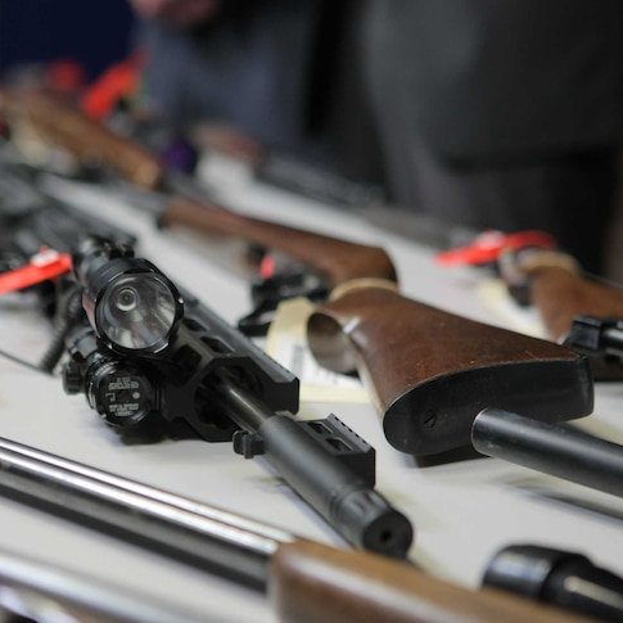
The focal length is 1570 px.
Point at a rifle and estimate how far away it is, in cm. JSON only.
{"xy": [369, 329], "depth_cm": 97.8}
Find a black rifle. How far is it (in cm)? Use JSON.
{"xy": [131, 332], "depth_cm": 87.2}
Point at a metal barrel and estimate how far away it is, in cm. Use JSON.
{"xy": [89, 493], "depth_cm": 79.4}
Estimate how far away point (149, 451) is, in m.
0.903
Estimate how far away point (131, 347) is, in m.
0.872
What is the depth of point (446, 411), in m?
0.879
